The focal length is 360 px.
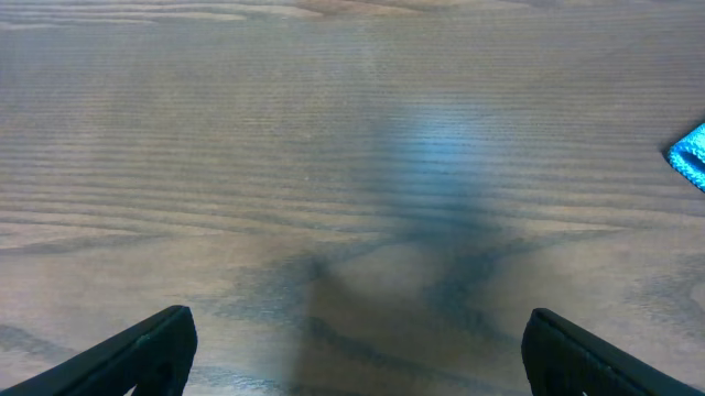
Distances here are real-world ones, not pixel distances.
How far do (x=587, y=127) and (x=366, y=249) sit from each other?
157mm

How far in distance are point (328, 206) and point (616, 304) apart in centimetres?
15.3

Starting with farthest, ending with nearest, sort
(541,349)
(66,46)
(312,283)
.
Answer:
(66,46), (312,283), (541,349)

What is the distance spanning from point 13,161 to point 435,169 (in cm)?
26.4

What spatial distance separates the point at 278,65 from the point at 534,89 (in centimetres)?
17.3

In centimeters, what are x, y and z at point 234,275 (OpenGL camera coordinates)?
(-6.3, -4.1, -18.8)

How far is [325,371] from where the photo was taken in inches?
6.56

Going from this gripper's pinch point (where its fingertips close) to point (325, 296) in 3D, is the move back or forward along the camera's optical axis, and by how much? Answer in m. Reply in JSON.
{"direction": "forward", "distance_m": 0.086}

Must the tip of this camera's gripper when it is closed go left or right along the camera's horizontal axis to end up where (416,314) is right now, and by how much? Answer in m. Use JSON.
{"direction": "right", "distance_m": 0.032}

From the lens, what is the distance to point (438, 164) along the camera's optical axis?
211mm

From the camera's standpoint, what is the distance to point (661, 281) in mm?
177

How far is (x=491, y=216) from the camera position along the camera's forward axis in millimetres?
196

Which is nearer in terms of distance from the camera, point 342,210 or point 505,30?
point 342,210

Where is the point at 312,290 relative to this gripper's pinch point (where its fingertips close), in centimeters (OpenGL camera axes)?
(-2.1, -1.4, -8.8)

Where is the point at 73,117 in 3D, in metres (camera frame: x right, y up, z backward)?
(-0.189, 0.055, -0.238)

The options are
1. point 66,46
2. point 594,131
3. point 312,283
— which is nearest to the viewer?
point 312,283

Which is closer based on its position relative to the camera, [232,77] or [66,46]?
[232,77]

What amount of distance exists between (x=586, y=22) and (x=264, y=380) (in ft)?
1.024

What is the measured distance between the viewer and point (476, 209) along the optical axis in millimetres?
198

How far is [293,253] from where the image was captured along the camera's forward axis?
191mm

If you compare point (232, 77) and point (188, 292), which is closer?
point (188, 292)

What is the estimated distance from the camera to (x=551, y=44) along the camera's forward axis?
0.815 feet

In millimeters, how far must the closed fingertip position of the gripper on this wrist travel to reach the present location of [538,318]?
47

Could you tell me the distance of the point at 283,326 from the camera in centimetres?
17.6

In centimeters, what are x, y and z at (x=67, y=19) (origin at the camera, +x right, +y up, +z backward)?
(-22.7, 14.2, -28.0)

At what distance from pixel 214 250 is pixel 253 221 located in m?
0.026

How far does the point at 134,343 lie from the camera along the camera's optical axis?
72mm
